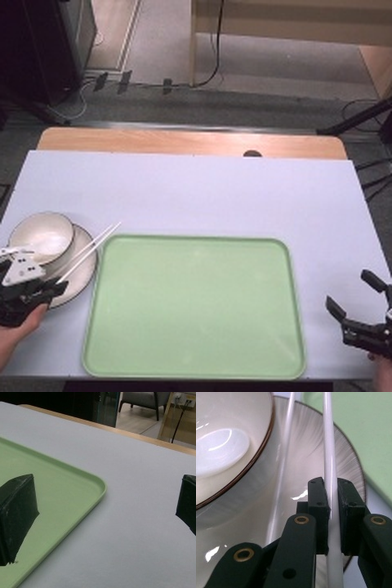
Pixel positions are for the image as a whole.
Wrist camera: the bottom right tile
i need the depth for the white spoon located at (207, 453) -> 14.5 cm from the camera.
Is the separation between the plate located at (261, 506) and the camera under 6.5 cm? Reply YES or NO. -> NO
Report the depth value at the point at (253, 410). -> It's about 13.8 cm away.
